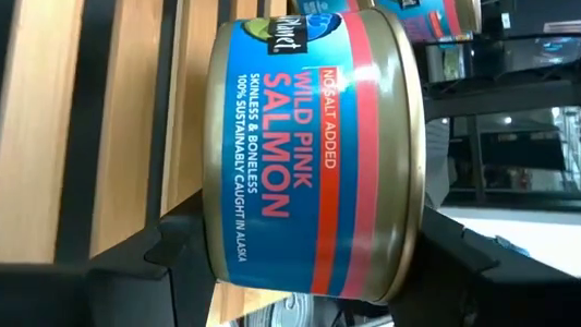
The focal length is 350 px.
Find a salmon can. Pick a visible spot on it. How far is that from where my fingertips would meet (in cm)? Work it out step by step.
Where the fingertips would meet: pixel (284, 195), depth ≈ 11.0 cm
Salmon can: pixel (314, 147), depth ≈ 7.1 cm
Forward = object depth - fingertip depth = 7.1 - 11.0 = -3.9 cm
Right of the fingertips ≈ 0.3 cm
Down from the fingertips ≈ -1.6 cm
Straight-line distance = √(forward² + right² + down²) = √((-3.9)² + 0.3² + (-1.6)²) = 4.2 cm
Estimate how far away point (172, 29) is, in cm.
12.6
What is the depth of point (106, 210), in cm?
9.7
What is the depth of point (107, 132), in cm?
10.2
